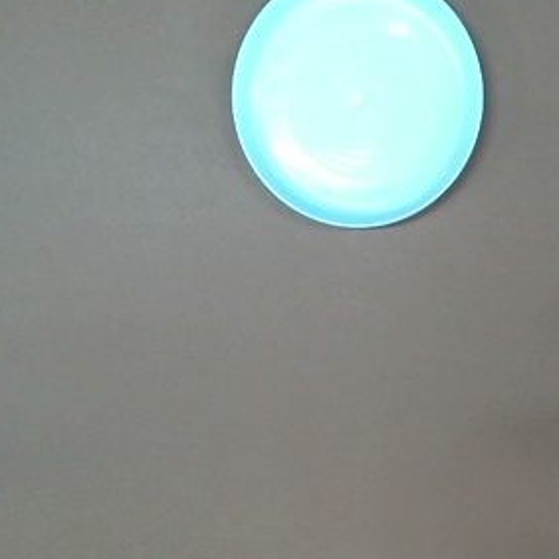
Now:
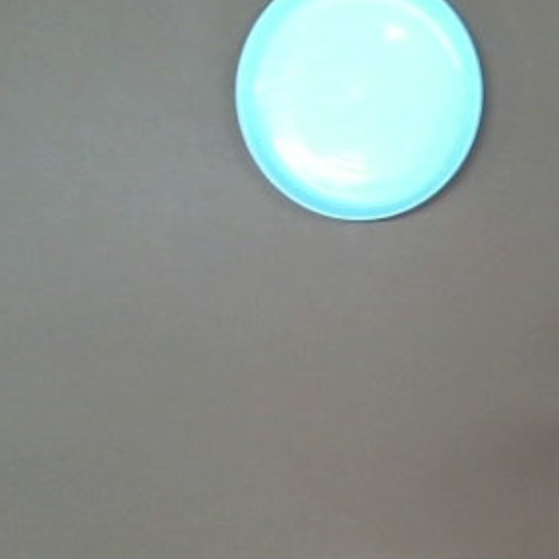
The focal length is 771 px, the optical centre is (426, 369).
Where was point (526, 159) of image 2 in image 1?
[530, 162]
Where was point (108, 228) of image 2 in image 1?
[104, 238]
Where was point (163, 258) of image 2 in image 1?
[160, 267]
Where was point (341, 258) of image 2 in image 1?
[342, 266]
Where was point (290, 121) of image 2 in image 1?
[287, 126]
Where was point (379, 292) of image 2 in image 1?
[381, 300]
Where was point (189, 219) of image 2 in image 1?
[186, 227]
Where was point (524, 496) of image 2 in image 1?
[530, 506]
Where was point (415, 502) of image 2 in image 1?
[419, 513]
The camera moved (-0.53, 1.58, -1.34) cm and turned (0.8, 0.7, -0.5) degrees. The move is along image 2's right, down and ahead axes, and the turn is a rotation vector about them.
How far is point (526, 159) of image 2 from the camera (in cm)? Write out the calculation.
Same point in image 1: (530, 162)
Lens distortion: small
Without the rotation = (530, 162) rotated by (-0.8, -0.7, 0.5) degrees = (522, 175)
Shift in y = 175 − 159 = 16 px
Pixels from centre = 175 − 369 = -194 px
Depth = (focal length × move down − pixels from centre × move ahead) ÷ shift = (771 × 1.58 − (-194) × (-1.34)) ÷ 16 = (1218.18 − 259.96) ÷ 16 = 958.22 ÷ 16 = 59.9 cm
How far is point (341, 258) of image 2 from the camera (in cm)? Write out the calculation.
Same point in image 1: (342, 266)
Lens distortion: small
Without the rotation = (342, 266) rotated by (-0.8, -0.7, 0.5) degrees = (333, 276)
Shift in y = 276 − 258 = 18 px
Pixels from centre = 276 − 369 = -93 px
Depth = (focal length × move down − pixels from centre × move ahead) ÷ shift = (771 × 1.58 − (-93) × (-1.34)) ÷ 18 = (1218.18 − 124.62) ÷ 18 = 1093.56 ÷ 18 = 60.8 cm
